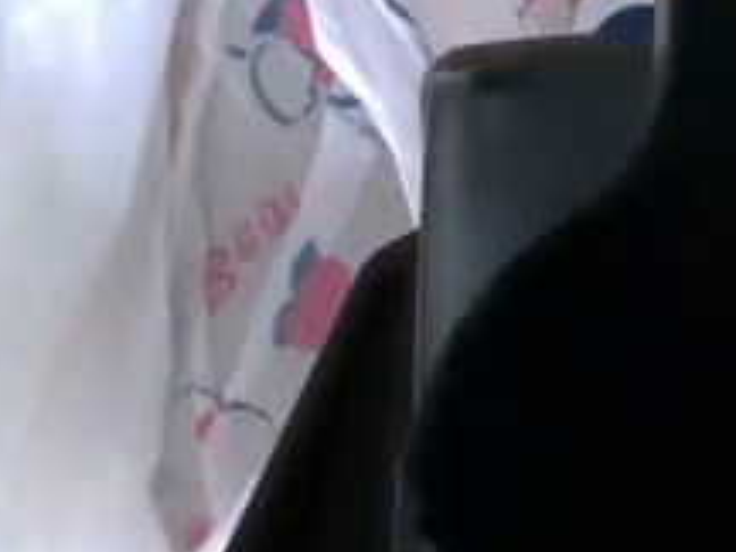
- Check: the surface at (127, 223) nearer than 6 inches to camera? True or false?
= false
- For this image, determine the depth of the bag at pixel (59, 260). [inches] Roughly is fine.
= 14
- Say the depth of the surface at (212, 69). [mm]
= 336
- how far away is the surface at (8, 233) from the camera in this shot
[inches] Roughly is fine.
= 15
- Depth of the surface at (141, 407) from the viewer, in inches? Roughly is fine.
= 14
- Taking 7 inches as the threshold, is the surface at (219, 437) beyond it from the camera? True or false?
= true
